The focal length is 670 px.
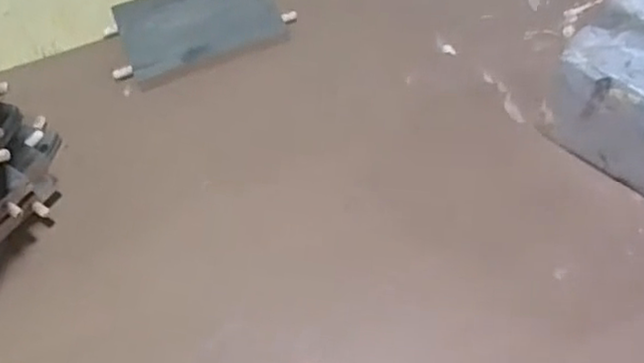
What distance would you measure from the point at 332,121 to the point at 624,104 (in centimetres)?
23.7

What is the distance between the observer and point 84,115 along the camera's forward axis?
63.4 centimetres

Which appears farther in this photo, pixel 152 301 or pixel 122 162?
pixel 122 162

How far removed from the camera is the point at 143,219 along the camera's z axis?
0.57 metres

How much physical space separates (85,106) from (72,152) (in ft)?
0.17

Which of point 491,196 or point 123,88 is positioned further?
point 123,88

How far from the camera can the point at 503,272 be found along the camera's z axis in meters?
0.52

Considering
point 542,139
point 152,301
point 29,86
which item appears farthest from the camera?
point 29,86

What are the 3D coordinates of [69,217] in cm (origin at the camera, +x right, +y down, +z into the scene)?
(-21.9, 3.2, 57.4)

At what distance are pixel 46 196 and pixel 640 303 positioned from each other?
48.1cm

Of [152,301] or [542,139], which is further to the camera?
[542,139]

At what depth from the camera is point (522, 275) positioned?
0.52 meters

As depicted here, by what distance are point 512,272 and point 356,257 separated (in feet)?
0.40

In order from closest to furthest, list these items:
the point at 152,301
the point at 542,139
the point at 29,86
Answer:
the point at 152,301 < the point at 542,139 < the point at 29,86

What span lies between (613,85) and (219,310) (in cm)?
34.3

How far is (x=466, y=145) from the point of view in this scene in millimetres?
594

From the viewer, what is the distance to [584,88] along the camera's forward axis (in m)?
0.53

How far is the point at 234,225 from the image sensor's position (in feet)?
1.84

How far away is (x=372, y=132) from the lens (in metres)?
0.60

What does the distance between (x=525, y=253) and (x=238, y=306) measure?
9.00 inches

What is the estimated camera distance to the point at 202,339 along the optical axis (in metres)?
0.52

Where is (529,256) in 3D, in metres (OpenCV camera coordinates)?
(0.161, 0.059, 0.529)

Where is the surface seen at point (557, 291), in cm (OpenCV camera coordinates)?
(17.7, 8.3, 51.1)
